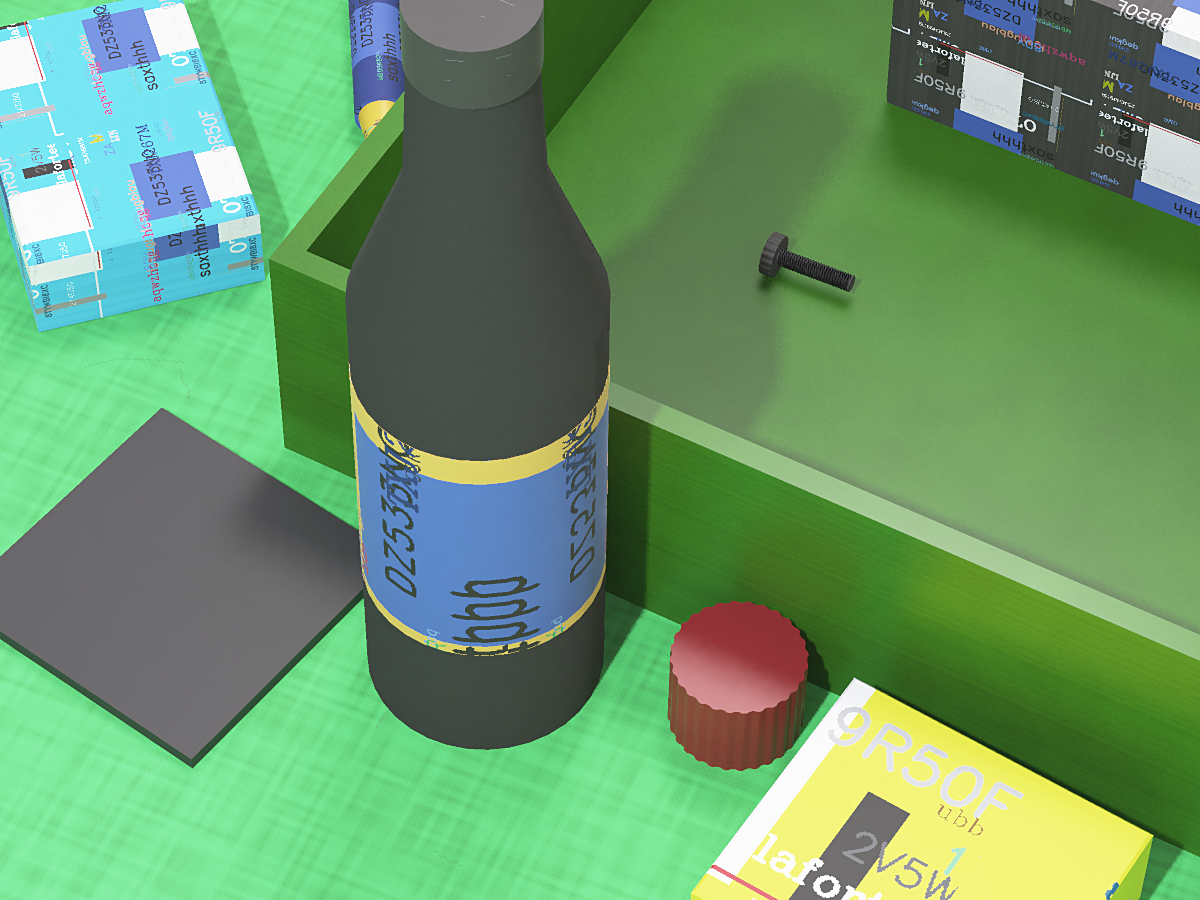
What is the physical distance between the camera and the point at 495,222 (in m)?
0.853

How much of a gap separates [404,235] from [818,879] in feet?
0.610

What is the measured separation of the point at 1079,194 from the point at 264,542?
9.93 inches

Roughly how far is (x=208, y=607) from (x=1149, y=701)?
241mm

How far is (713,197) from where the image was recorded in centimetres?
109.6

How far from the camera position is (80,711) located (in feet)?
3.246

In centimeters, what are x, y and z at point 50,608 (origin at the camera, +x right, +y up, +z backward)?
(-14.0, -4.0, -100.4)

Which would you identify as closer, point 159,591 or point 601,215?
point 159,591

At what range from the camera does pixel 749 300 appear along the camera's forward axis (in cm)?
107.3

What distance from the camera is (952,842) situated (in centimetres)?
93.3

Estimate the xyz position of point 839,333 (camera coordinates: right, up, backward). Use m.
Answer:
(0.065, 0.031, -1.066)

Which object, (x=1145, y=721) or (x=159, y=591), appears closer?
(x=1145, y=721)

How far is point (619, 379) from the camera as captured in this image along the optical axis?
1055 mm

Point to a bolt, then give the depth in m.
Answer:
[799,264], 1.071 m

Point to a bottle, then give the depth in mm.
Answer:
[480,398], 876 mm

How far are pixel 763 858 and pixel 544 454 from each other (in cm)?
11.2

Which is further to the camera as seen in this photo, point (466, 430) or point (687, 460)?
point (687, 460)

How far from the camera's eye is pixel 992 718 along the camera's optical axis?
96.8 cm

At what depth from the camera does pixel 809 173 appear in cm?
110.2
